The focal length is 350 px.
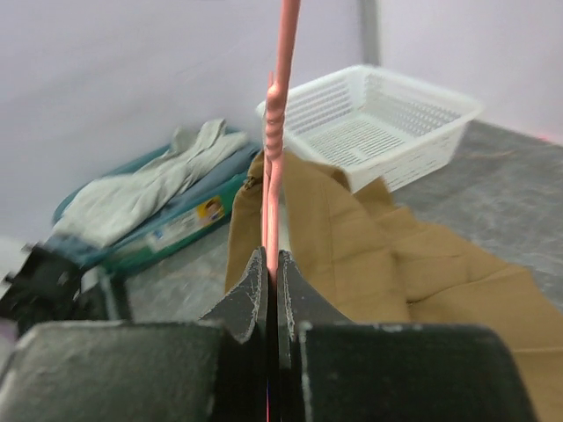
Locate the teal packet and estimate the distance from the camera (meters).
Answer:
[189, 230], 0.555 meters

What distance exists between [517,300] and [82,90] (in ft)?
2.36

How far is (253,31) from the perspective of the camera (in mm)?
689

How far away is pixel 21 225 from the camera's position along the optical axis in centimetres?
65.6

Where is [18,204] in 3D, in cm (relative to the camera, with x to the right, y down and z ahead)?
(-49.0, -1.4, 63.6)

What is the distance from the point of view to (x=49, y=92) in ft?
1.91

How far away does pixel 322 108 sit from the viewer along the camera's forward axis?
0.76m

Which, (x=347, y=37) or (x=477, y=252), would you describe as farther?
(x=347, y=37)

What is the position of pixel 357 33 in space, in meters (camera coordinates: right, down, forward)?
(0.181, -0.416, 0.799)

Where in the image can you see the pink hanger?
(280, 88)

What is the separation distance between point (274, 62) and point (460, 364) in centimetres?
78.4

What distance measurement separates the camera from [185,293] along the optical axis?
0.50 m

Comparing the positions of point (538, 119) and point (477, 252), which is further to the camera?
point (538, 119)

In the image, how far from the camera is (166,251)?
55.5cm

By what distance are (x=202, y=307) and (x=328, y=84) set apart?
1.734 feet

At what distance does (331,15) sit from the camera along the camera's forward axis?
74.8cm

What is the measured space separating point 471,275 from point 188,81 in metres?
0.59

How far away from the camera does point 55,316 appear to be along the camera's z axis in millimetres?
379

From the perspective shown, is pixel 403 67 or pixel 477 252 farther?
pixel 403 67
